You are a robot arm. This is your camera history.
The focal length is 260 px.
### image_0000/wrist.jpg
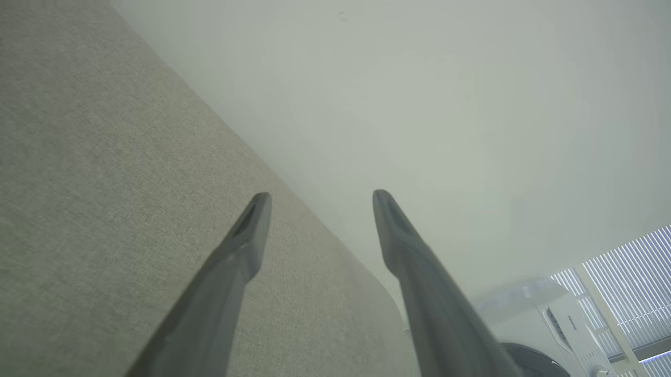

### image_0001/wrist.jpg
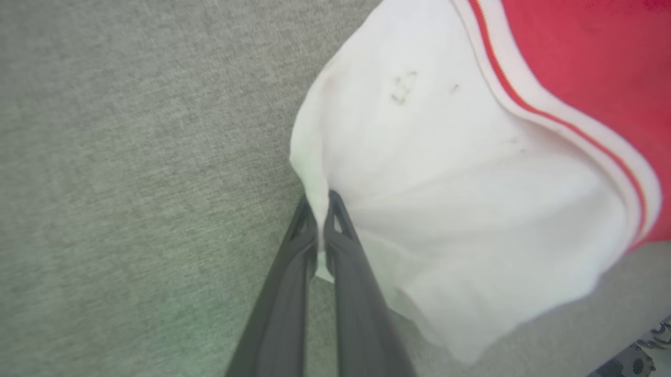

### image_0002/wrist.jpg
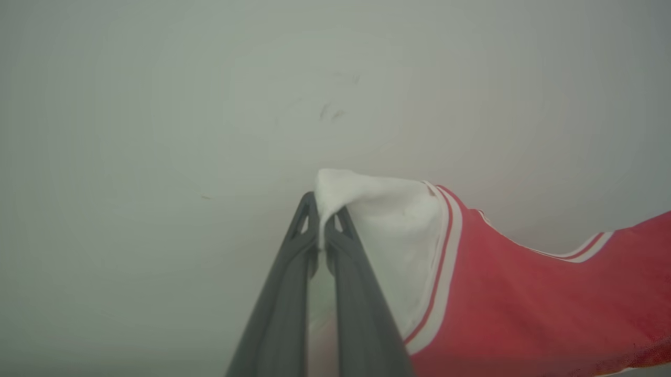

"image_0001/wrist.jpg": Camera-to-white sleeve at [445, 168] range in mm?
It's 106mm away.

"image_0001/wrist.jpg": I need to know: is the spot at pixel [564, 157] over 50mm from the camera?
yes

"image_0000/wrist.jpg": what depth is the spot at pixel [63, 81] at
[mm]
193mm or so.

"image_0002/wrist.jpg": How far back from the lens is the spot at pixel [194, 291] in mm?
Looks like 290mm.

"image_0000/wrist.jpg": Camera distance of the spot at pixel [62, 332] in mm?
Estimated at 126mm.

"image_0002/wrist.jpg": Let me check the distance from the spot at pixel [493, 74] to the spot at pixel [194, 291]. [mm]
~383mm

